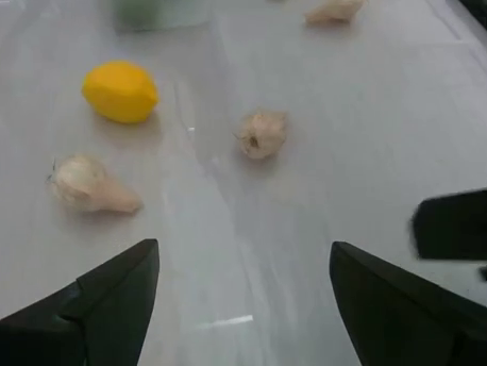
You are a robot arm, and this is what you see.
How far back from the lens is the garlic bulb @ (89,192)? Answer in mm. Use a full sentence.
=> From the lens, the garlic bulb @ (89,192) is about 246 millimeters away.
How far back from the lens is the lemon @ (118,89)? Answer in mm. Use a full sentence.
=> From the lens, the lemon @ (118,89) is about 286 millimeters away.
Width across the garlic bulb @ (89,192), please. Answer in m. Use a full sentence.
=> The real width of the garlic bulb @ (89,192) is roughly 0.034 meters.
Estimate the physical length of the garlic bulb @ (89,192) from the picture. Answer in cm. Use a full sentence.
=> Tip to tip, the garlic bulb @ (89,192) measures about 5.1 centimeters.
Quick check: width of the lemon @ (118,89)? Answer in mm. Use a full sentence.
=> The width across the lemon @ (118,89) works out to 61 millimeters.
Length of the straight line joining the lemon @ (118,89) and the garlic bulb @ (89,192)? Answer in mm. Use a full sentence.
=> The segment joining the lemon @ (118,89) and the garlic bulb @ (89,192) has a length of 94 millimeters.
